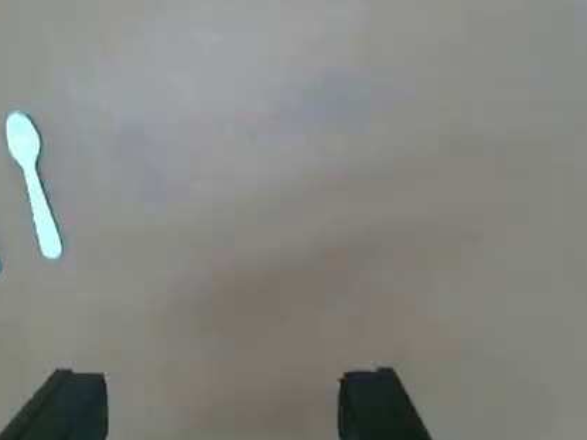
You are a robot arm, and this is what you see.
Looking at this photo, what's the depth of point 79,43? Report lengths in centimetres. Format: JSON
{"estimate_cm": 55}
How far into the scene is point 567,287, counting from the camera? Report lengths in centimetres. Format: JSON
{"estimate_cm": 64}
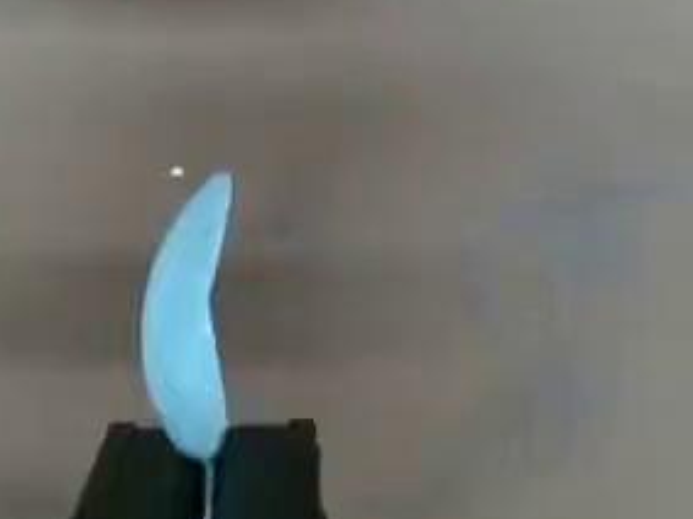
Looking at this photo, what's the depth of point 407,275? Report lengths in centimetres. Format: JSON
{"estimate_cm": 24}
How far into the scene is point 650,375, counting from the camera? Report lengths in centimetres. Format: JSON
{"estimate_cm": 26}
